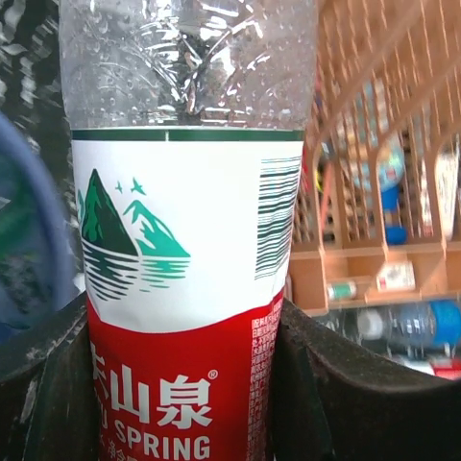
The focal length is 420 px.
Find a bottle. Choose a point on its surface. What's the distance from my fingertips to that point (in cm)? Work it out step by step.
Where the fingertips would meet: at (187, 287), depth ≈ 14.9 cm
Bottle: at (430, 324), depth ≈ 50.1 cm
Forward = object depth - fingertip depth = 50.1 - 14.9 = 35.2 cm
Right of the fingertips ≈ 29.1 cm
Down from the fingertips ≈ 9.0 cm
Distance = √(forward² + right² + down²) = √(35.2² + 29.1² + 9.0²) = 46.5 cm
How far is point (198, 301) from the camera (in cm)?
8.3
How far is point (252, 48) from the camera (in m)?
0.07
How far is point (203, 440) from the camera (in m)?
0.09
